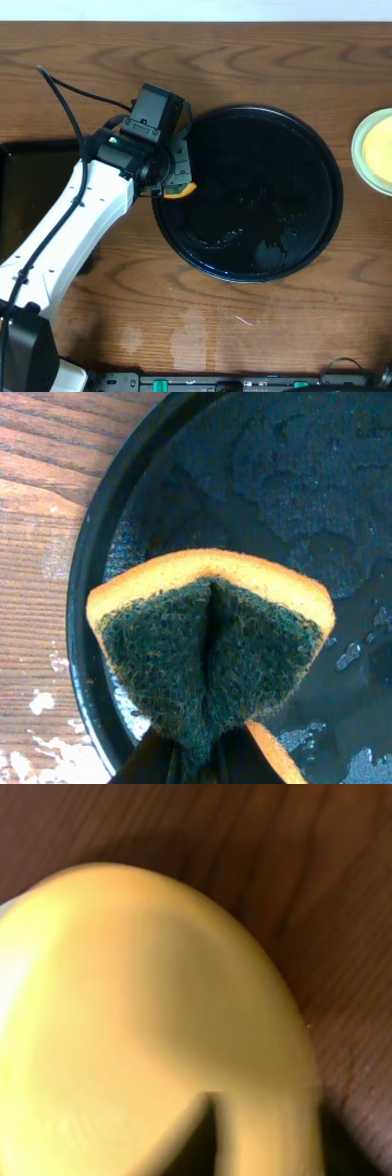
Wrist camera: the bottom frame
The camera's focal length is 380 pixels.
- Depth to the point at <365, 913>, please.
- I'd estimate 15.9cm.
- What distance is the point at <379, 1020> from the camera at?
- It's about 15.4cm away.
- Please report the distance between the lens and the point at <304, 925>.
- Its depth is about 16.9cm.
- Which one is closer to the lens, the point at <105, 818> or the point at <165, 1025>, in this image?
- Pretty sure it's the point at <165, 1025>.
- Please tell me the depth of the point at <232, 912> as seen from the camera.
- It's about 18.2cm away.
- Report the depth value at the point at <351, 872>.
- About 16.2cm from the camera.
